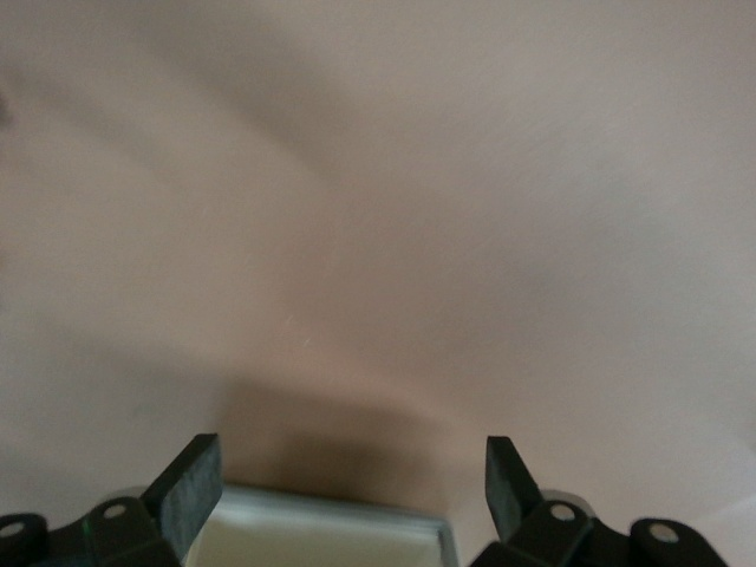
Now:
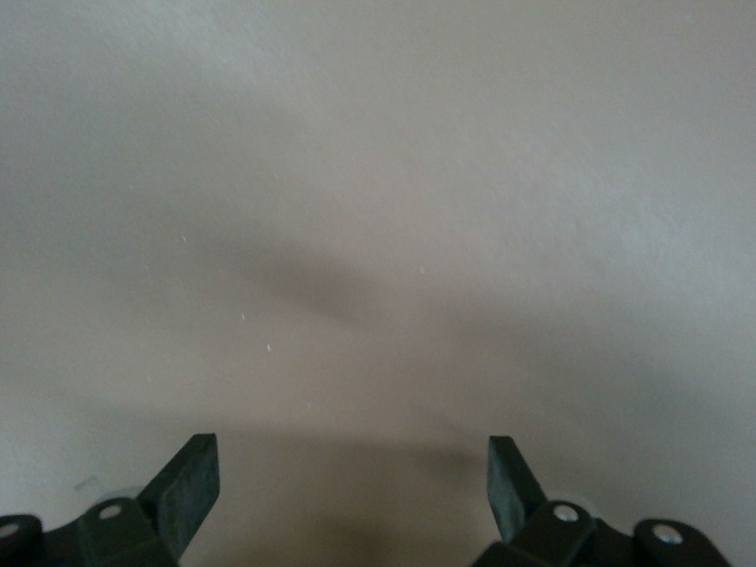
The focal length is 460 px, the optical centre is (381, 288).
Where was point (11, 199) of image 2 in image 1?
[86, 210]
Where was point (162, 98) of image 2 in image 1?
[239, 152]
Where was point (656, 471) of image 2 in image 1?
[561, 445]
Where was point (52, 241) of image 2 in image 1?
[123, 249]
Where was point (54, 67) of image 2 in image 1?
[138, 108]
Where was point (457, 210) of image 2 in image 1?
[474, 275]
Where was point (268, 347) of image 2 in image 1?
[302, 346]
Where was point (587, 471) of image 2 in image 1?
[516, 441]
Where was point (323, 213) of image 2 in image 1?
[366, 261]
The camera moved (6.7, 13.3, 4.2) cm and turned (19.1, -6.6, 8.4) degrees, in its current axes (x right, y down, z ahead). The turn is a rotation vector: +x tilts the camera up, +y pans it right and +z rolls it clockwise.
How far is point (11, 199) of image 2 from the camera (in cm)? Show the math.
In image 1: (86, 210)
Lens distortion: small
Without the rotation = (86, 210) rotated by (-19.1, 6.6, -8.4) degrees = (156, 403)
Parallax in y = 403 - 199 = 204 px
Pixels from centre = 403 - 288 = 115 px
Depth = (focal length · move down - pixels from centre · move ahead) / parallax = (460 · 13.3 - 115 · 4.2) / 204 = (6118 - 483) / 204 = 5635 / 204 = 27.6 cm
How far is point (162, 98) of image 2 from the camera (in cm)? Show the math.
In image 1: (239, 152)
Lens distortion: small
Without the rotation = (239, 152) rotated by (-19.1, 6.6, -8.4) degrees = (293, 327)
Parallax in y = 327 - 98 = 229 px
Pixels from centre = 327 - 288 = 39 px
Depth = (focal length · move down - pixels from centre · move ahead) / parallax = (460 · 13.3 - 39 · 4.2) / 229 = (6118 - 163.8) / 229 = 5954.2 / 229 = 26.0 cm
